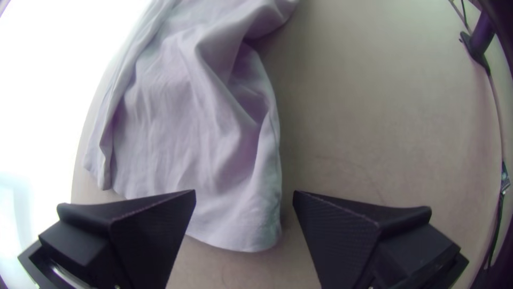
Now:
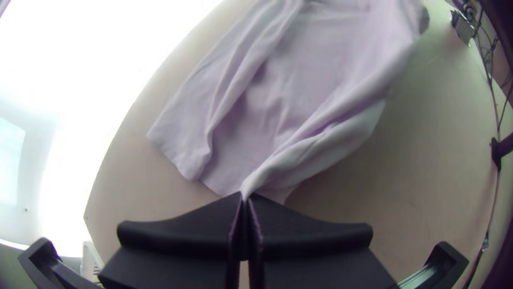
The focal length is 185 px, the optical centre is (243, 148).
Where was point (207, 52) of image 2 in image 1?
[115, 72]
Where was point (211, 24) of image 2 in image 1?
[120, 46]
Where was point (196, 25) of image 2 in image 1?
[113, 52]
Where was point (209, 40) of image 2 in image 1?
[117, 61]
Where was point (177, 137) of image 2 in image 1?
[98, 156]
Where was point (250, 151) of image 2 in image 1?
[132, 148]
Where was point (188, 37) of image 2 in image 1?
[107, 65]
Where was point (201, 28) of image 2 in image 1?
[114, 53]
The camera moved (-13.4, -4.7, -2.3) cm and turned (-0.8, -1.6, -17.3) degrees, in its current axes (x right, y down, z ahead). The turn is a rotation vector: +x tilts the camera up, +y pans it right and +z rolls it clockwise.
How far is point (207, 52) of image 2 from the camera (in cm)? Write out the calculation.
In image 1: (115, 72)
Lens distortion: too large to triangulate
Estimated depth ~ 32.7 cm
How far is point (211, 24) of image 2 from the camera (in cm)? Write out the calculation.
In image 1: (120, 46)
Lens distortion: too large to triangulate
Estimated depth ~ 36.5 cm
